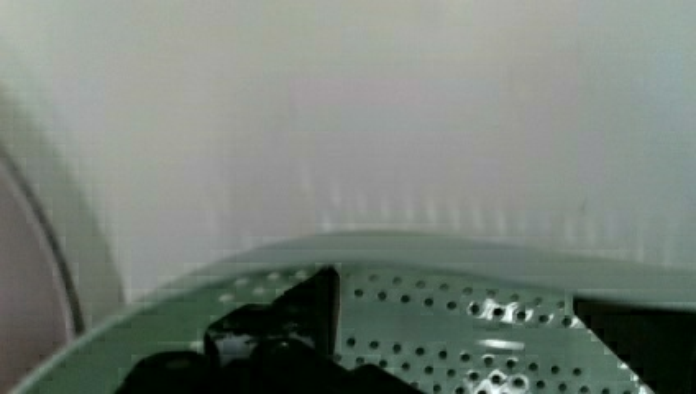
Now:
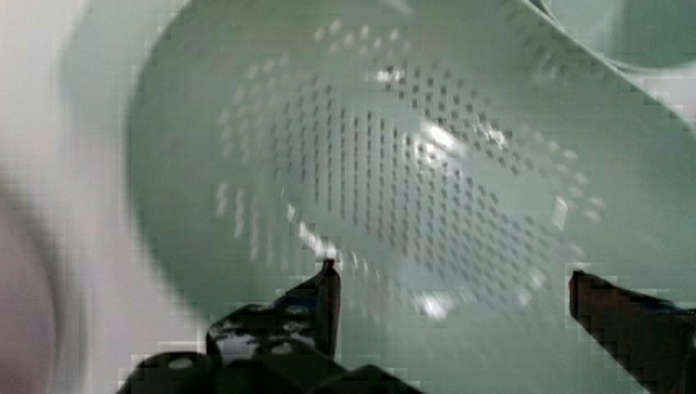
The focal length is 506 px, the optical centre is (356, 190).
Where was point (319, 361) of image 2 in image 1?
on the gripper
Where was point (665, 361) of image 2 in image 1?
on the gripper
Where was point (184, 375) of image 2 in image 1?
on the gripper
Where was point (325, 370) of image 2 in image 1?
on the gripper
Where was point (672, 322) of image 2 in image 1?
on the gripper
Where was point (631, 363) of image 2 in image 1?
on the gripper
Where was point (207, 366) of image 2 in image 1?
on the gripper
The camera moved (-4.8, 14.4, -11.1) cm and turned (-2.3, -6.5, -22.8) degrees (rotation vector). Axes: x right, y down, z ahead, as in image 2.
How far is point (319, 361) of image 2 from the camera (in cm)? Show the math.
In image 1: it moves with the camera, so can't triangulate
Depth ~ 9.7 cm
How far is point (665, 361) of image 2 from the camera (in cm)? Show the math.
In image 1: it moves with the camera, so can't triangulate
Depth ~ 12.3 cm
